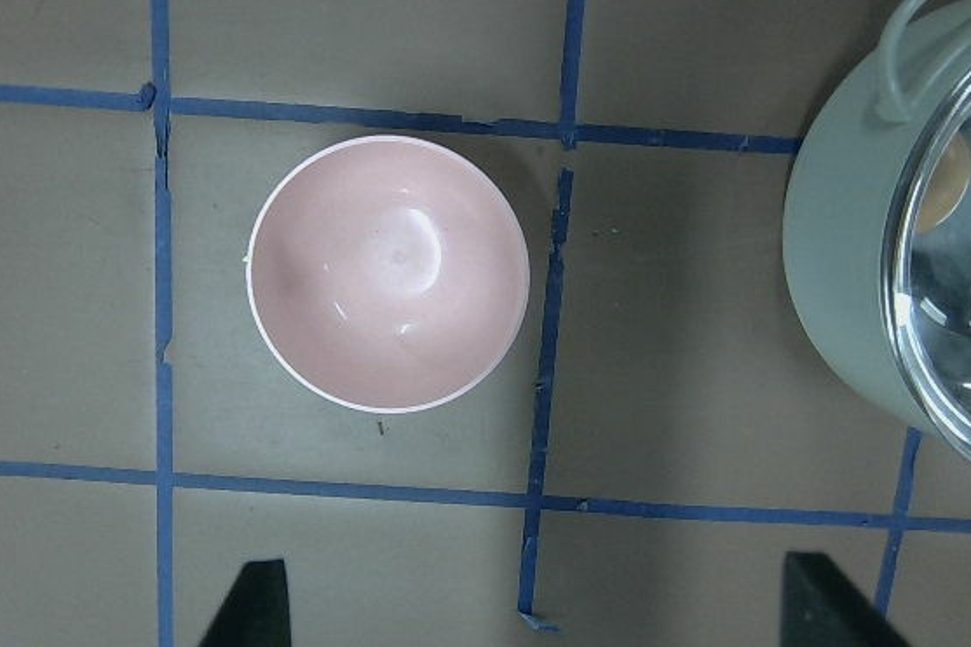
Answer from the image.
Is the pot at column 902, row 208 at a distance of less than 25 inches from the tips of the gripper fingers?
Yes

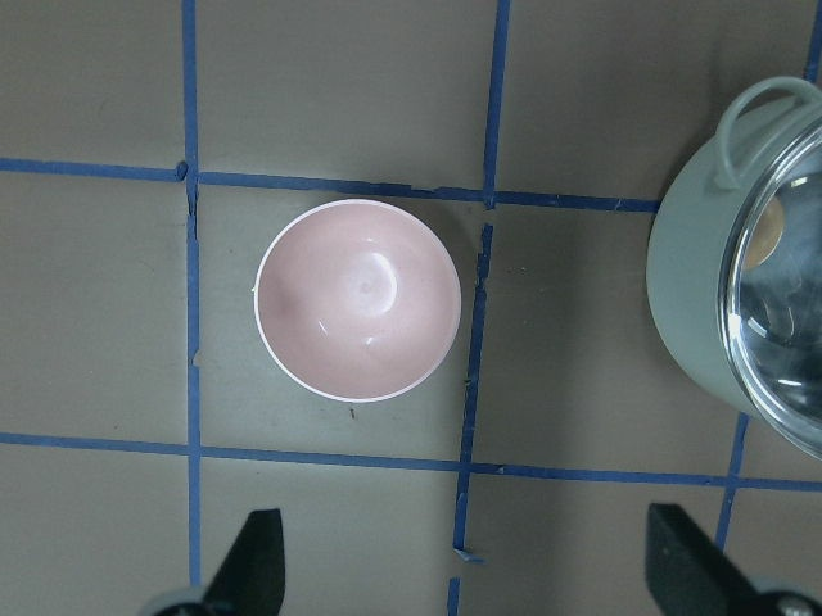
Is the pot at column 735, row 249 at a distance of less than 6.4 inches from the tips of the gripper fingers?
No

